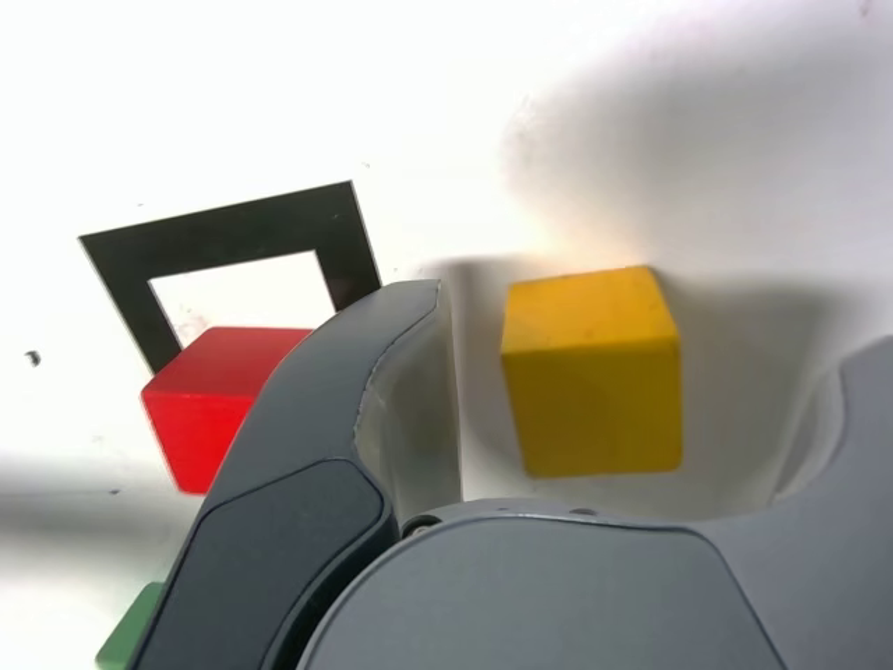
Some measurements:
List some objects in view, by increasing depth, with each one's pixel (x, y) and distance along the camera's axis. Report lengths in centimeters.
1. yellow cube: [590, 362]; 11.9 cm
2. red cube: [196, 405]; 15.2 cm
3. green block: [119, 633]; 24.9 cm

